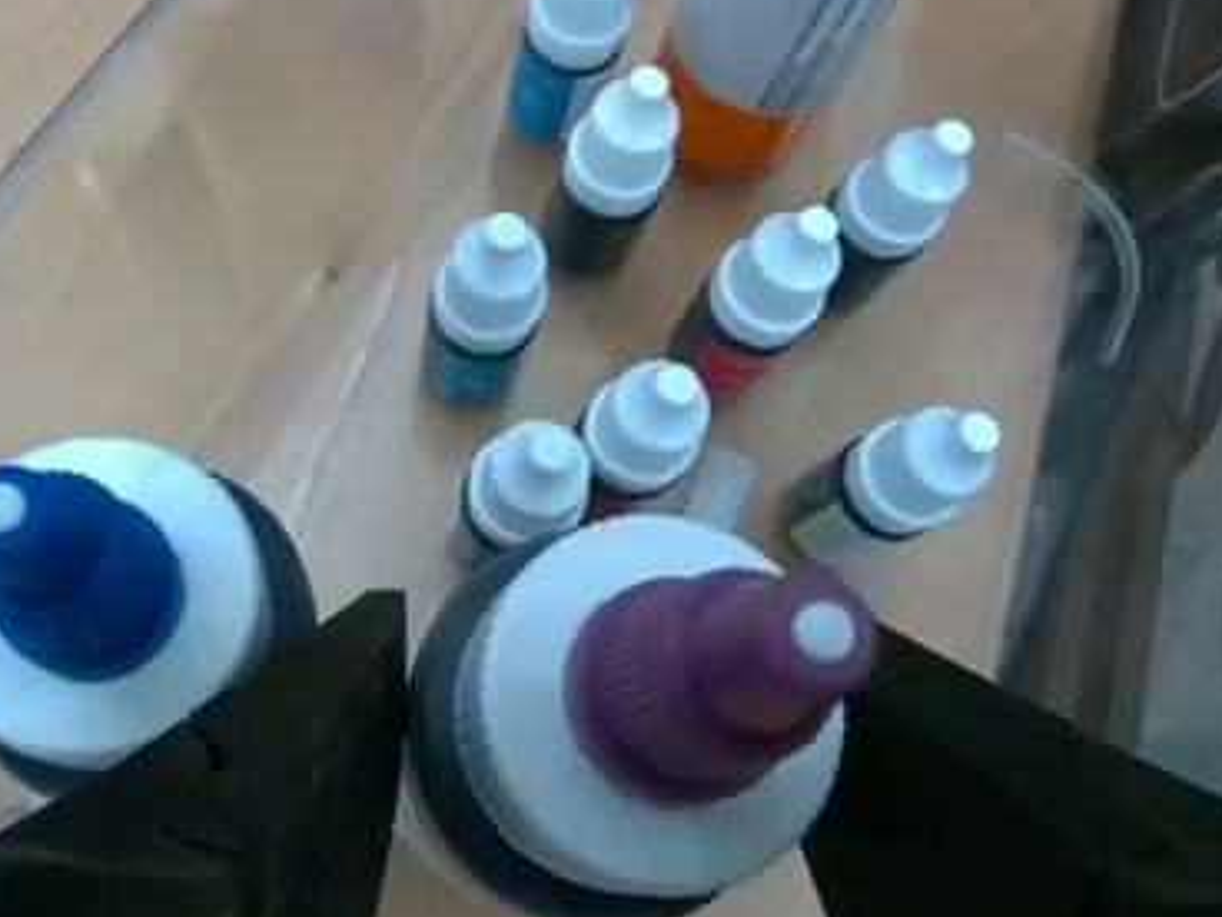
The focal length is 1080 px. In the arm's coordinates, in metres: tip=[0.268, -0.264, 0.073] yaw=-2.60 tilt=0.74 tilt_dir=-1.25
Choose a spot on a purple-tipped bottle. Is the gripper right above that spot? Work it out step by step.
Purple-tipped bottle: at (662, 709)
Spot straight below the gripper: (554, 637)
Gap right in the image ≈ -0.005 m, after correcting for the viewing angle (in raw pixels, the point is right of the landing spot)
Gap up in the image ≈ -0.014 m
Image right, in the arm's axes = (cos(yaw), sin(yaw)) = (cos(-2.60), sin(-2.60)) = (-0.857, -0.516)
Image up, in the arm's axes = (-sin(yaw), cos(yaw)) = (0.516, -0.857)
Move = gap right × image right + gap up × image up = -0.005 × (-0.857, -0.516) + (-0.014) × (0.516, -0.857) = (-0.003, 0.015) m
New position = tip + move = (0.268, -0.264) + (-0.003, 0.015) = (0.265, -0.249) m
Distance to move = √((-0.003)² + 0.015²) = 0.015 m
Lined up (within 0.02 m)? 0.015 < 0.02, so yes
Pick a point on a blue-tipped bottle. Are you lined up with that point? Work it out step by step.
Blue-tipped bottle: at (64, 589)
Spot straight below the gripper: (554, 637)
Gap right in the image ≈ -0.043 m
Gap up in the image ≈ -0.004 m
Image right, in the arm's axes = (cos(yaw), sin(yaw)) = (cos(-2.60), sin(-2.60)) = (-0.857, -0.516)
Image up, in the arm's axes = (-sin(yaw), cos(yaw)) = (0.516, -0.857)
Move = gap right × image right + gap up × image up = -0.043 × (-0.857, -0.516) + (-0.004) × (0.516, -0.857) = (0.035, 0.026) m
New position = tip + move = (0.268, -0.264) + (0.035, 0.026) = (0.303, -0.238) m
Distance to move = √(0.035² + 0.026²) = 0.044 m
Lined up (within 0.02 m)? 0.044 ≥ 0.02, so no
